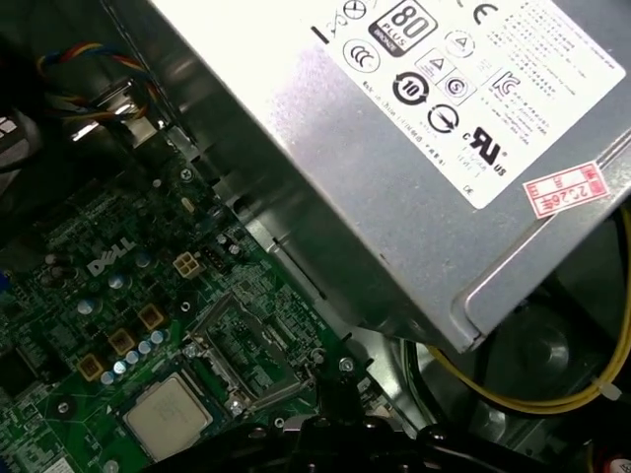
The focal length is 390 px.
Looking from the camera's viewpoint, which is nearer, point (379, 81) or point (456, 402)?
point (379, 81)

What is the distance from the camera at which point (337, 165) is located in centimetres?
7.0

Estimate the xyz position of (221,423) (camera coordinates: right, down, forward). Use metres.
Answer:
(-0.046, 0.089, 0.189)

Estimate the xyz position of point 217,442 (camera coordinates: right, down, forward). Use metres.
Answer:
(-0.026, 0.052, 0.100)

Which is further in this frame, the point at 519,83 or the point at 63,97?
the point at 63,97

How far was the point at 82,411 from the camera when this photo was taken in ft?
0.625

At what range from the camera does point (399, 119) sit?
0.234 ft

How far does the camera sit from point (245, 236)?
21.0 cm

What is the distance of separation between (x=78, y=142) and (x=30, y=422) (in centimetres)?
13.8

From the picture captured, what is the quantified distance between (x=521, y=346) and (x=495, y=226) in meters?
0.181

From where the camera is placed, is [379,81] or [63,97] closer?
[379,81]

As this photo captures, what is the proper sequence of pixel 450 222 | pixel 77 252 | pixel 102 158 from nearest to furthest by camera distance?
pixel 450 222 < pixel 102 158 < pixel 77 252

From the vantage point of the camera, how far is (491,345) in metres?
0.213

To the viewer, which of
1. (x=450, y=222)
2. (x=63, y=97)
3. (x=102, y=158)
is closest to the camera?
(x=450, y=222)

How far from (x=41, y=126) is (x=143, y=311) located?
0.098 metres

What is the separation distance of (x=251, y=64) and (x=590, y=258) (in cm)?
23.3

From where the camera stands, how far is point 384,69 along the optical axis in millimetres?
73

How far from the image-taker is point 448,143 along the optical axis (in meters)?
0.071

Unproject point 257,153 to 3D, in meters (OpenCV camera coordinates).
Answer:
(-0.013, -0.020, 0.089)

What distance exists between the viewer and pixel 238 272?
0.678ft

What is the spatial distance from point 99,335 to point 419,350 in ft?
0.552

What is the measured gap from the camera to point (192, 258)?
0.638 ft

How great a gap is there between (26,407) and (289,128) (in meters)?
0.209
